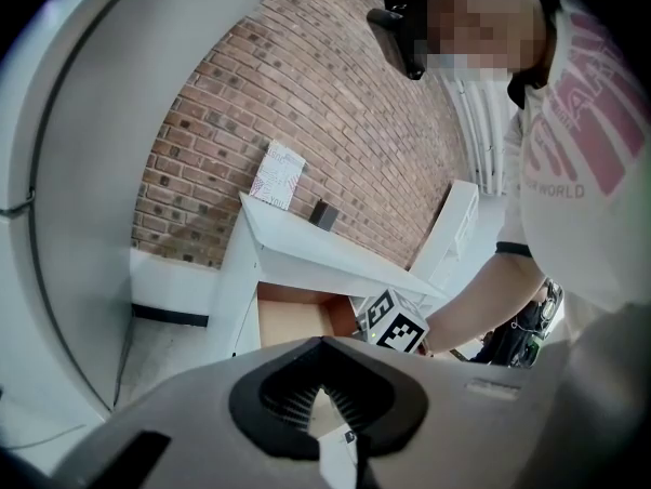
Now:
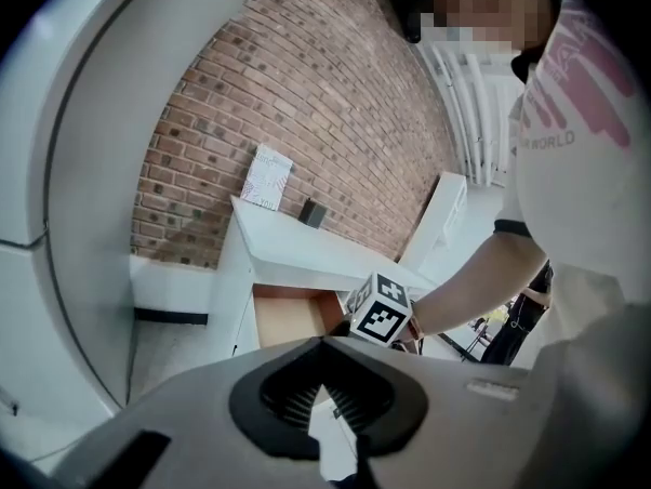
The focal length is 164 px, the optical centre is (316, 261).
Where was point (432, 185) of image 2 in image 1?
[443, 193]
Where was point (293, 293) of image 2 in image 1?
[301, 297]
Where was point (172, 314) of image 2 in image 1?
[171, 313]
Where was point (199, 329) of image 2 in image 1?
[198, 331]
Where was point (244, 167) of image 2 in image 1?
[255, 163]
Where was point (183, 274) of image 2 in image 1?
[185, 272]
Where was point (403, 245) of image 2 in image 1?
[414, 253]
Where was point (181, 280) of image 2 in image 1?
[182, 278]
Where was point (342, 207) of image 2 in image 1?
[354, 210]
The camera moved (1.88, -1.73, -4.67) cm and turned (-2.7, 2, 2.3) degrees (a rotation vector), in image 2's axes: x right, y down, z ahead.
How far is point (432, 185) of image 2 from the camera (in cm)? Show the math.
Match in image 1: (443, 193)
Lens distortion: too large to triangulate
Depth by eye ≈ 155.4 cm
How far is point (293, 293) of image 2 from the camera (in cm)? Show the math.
Match in image 1: (301, 297)
Lens distortion: small
Without the rotation = (301, 297) rotated by (2.7, -2, -2.3) degrees = (297, 290)
Shift in x = 297 - 293 = 4 px, too small to triangulate
Depth by eye ≈ 51.4 cm
